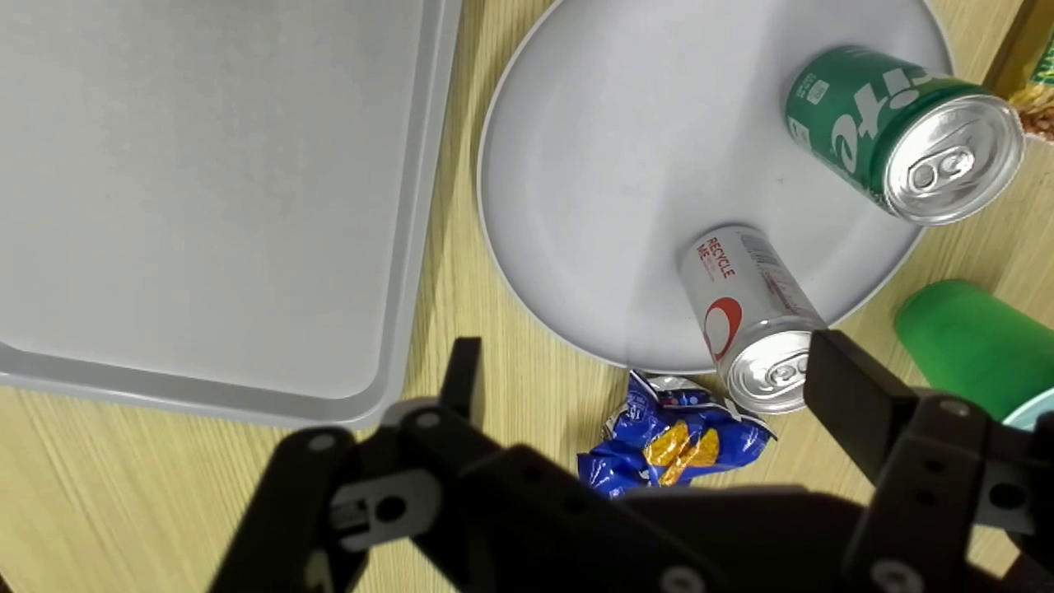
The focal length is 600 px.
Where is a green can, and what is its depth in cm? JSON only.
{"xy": [912, 133], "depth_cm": 23.2}
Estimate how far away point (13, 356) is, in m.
0.40
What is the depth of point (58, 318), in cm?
39.3
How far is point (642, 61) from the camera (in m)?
0.32
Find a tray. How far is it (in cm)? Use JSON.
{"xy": [225, 124], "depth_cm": 33.0}
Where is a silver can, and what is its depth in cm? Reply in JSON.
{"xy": [755, 314], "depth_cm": 29.1}
